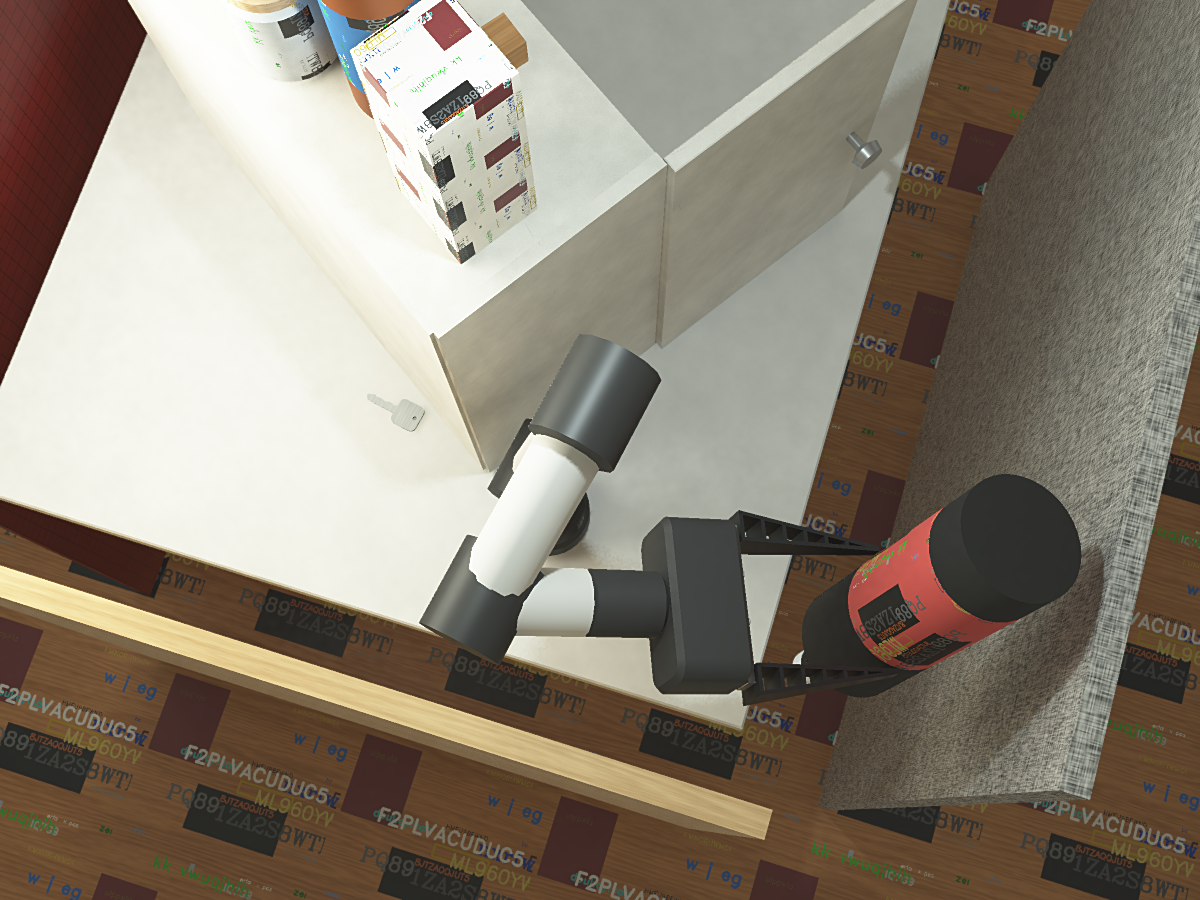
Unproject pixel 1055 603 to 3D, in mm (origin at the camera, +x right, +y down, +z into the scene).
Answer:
(336, 113, 1129)

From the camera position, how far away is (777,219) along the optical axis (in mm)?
1383

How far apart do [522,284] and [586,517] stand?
385mm

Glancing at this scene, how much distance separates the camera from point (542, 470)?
3.130ft

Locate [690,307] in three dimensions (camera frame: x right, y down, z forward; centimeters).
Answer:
(8.5, -13.4, 143.4)

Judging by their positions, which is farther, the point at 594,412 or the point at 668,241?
the point at 668,241

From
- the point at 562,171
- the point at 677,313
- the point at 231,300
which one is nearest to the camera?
the point at 562,171

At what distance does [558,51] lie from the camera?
3.629 ft

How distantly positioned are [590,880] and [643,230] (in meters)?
1.251

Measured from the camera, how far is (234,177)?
60.68 inches

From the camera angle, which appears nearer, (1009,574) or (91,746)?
(1009,574)

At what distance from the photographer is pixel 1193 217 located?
1064 mm

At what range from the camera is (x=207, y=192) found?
1.538m

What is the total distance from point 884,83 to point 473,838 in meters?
1.316

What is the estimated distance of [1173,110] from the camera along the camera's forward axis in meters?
1.227

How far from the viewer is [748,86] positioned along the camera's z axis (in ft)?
5.107

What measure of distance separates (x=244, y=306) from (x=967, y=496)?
2.661ft
